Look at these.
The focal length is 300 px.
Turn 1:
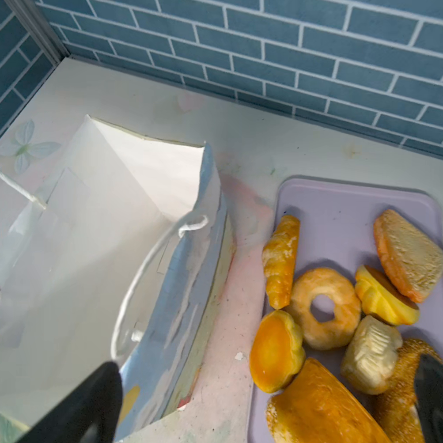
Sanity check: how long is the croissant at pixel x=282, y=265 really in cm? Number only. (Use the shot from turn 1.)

13.1

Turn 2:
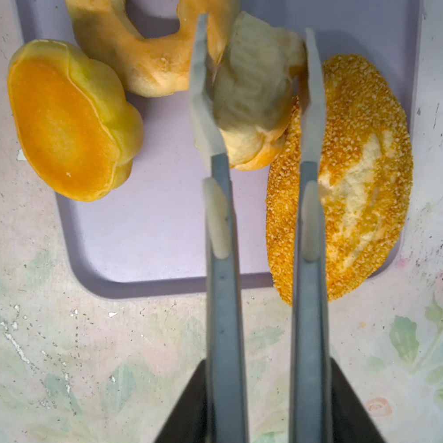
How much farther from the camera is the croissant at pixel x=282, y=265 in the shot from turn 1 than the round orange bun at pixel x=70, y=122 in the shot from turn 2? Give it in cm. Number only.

22.7

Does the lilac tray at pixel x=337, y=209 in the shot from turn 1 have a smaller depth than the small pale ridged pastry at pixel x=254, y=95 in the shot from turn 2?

No

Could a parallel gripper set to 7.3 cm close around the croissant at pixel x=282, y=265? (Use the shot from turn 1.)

Yes

